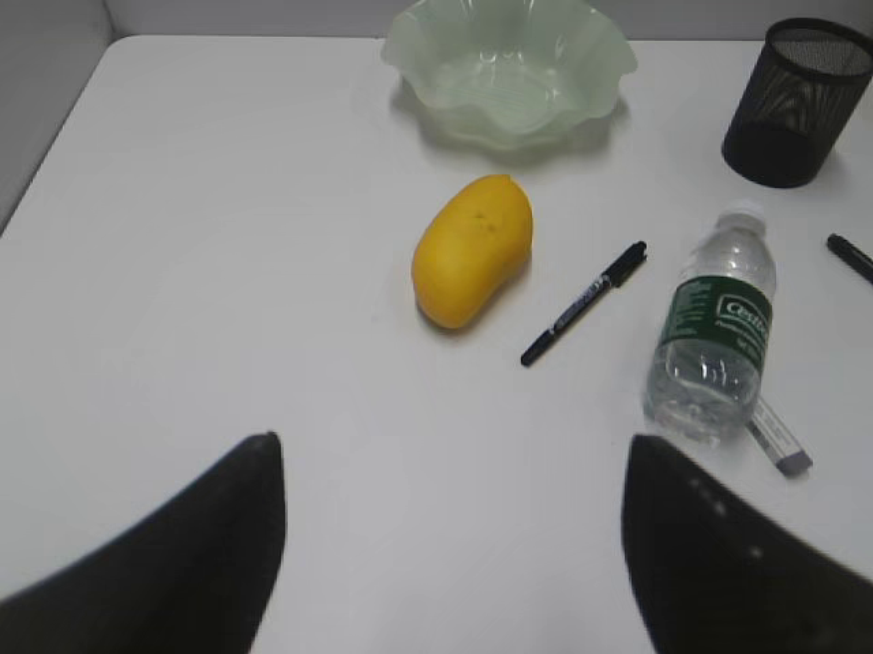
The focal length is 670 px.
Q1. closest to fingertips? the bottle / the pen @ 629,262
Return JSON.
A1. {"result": "bottle"}

